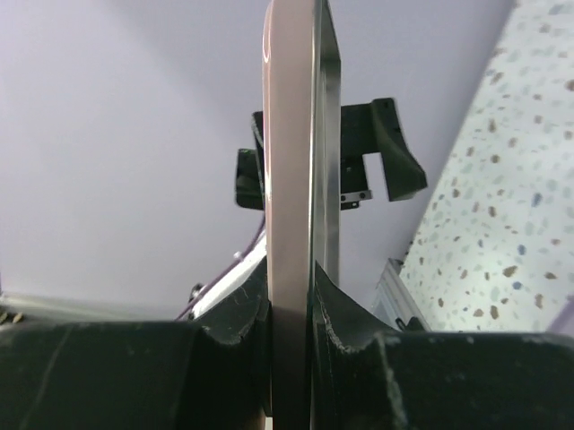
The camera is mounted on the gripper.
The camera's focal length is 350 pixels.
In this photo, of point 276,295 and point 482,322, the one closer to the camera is point 276,295.
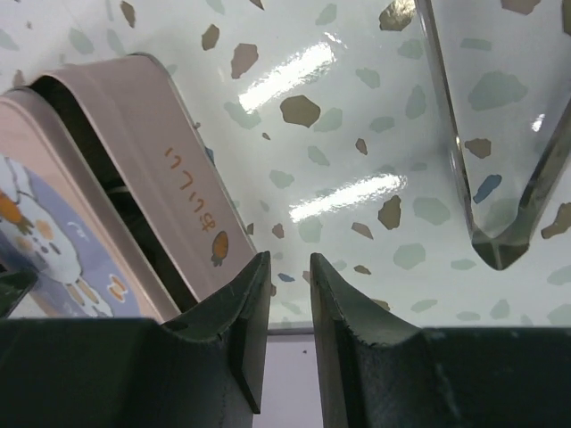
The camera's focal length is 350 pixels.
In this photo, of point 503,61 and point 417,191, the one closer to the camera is point 503,61.
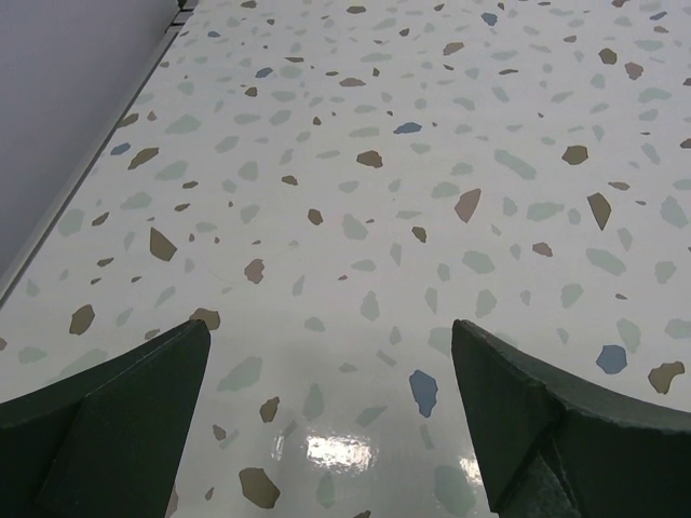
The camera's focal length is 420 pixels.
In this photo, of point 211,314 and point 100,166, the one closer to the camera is point 211,314.
